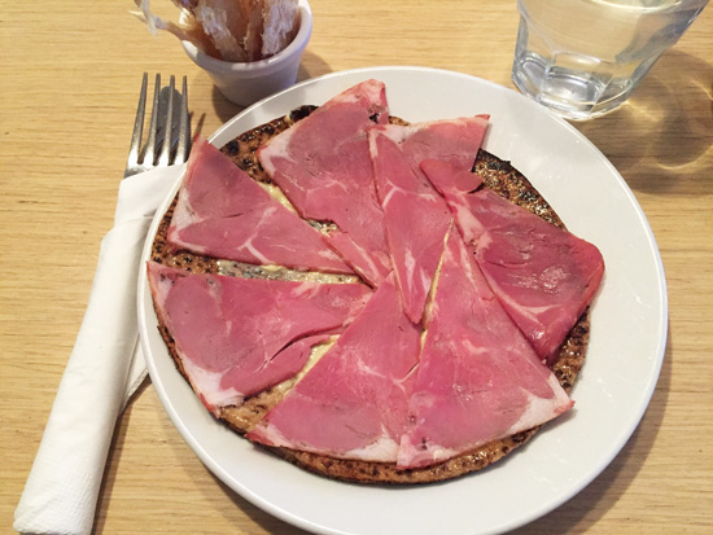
Q1. distance camera the round rye flatbread at (268, 398)
I need it in mm.
A1. It's 313 millimetres away.

Q2. What's the camera depth reading for the pink meat slice at (472, 369)? I need it in mm.
A2. 310 millimetres or so.

Q3. does the metal fork at (161, 128) sit further than 580 millimetres away from the lens
A3. no

Q4. From the camera, how far is the white paper napkin at (96, 373)? I need it in mm.
A4. Depth: 326 millimetres.

Q5. Tell me the distance from the camera to pixel (564, 421). I need it in mm.
A5. It's roughly 307 millimetres from the lens.

